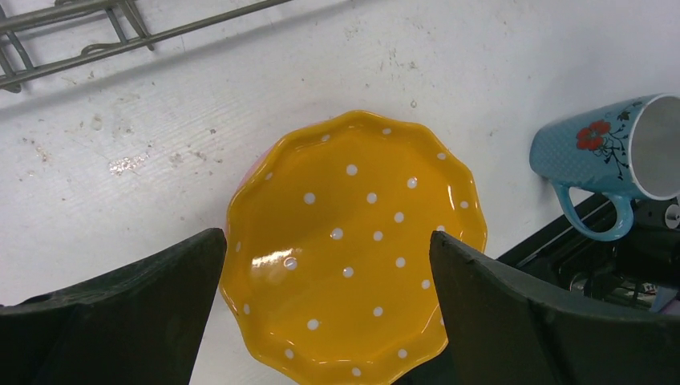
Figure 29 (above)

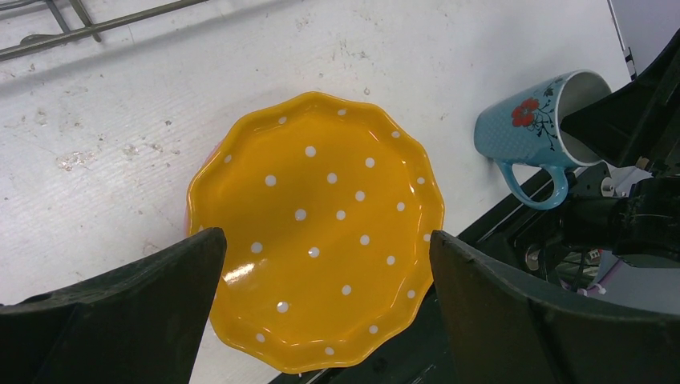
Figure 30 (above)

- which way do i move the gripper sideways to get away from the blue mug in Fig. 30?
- left
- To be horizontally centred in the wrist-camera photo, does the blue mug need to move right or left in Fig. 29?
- left
